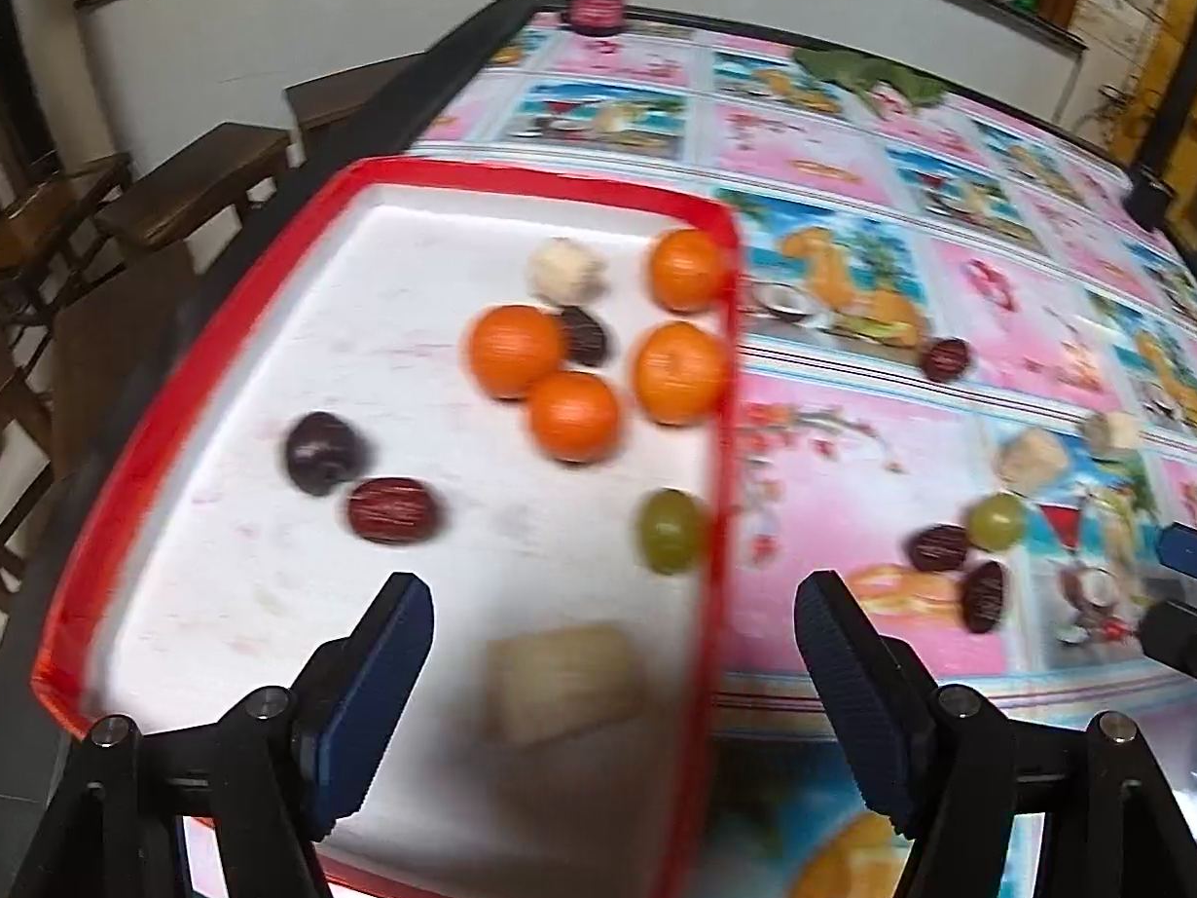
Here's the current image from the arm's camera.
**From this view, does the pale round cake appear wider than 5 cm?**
nope

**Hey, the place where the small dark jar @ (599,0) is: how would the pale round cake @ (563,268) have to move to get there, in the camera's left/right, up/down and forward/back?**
right 0.7 cm; up 35.7 cm; forward 25.3 cm

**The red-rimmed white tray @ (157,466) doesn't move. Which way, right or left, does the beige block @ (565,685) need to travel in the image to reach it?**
left

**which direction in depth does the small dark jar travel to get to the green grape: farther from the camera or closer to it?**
closer

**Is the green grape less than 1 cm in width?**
nope

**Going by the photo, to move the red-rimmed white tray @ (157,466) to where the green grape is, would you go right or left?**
right

